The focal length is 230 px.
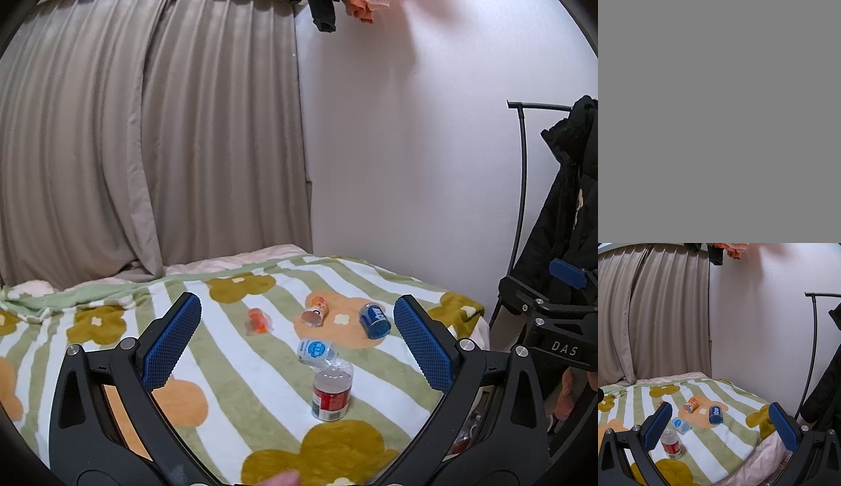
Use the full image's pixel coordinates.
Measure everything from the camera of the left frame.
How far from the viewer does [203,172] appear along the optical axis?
107.6cm

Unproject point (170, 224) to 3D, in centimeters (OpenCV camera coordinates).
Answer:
(-62.8, -2.8, 101.0)

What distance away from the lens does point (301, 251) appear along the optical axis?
125.1cm

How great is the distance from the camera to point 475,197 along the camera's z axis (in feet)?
2.089

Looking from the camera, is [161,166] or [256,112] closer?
[161,166]

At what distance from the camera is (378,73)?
2.762ft

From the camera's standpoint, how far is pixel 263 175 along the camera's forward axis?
4.205ft

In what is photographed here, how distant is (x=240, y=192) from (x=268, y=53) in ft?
2.990

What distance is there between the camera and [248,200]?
1.237m

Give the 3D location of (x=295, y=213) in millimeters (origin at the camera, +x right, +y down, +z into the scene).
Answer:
(-16, -98, 1395)

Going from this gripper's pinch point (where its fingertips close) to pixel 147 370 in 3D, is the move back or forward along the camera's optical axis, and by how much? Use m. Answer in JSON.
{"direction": "back", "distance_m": 0.075}

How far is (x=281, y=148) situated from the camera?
1.297 metres

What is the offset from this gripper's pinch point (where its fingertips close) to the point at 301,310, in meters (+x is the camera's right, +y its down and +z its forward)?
(0.007, 0.199, 0.513)

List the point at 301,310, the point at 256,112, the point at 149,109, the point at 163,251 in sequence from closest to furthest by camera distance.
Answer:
1. the point at 301,310
2. the point at 149,109
3. the point at 163,251
4. the point at 256,112

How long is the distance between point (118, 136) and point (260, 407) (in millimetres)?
1073

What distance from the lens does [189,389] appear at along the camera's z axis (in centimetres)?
34.3

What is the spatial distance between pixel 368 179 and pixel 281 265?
561 mm

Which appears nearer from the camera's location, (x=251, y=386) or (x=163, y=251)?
(x=251, y=386)

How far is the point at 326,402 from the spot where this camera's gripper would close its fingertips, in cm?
27.7

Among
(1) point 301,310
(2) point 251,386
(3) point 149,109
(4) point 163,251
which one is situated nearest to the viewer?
(2) point 251,386

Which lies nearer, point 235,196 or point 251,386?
point 251,386

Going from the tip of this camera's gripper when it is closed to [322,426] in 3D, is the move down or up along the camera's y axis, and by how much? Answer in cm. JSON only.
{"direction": "down", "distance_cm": 28.7}

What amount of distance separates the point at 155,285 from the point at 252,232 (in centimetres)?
66.1

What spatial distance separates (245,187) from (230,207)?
13.4cm

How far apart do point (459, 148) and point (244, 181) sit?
103.7 centimetres

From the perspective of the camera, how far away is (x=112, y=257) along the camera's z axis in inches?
30.20

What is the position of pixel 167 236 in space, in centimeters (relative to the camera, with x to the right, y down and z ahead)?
(-64.5, 3.2, 100.9)
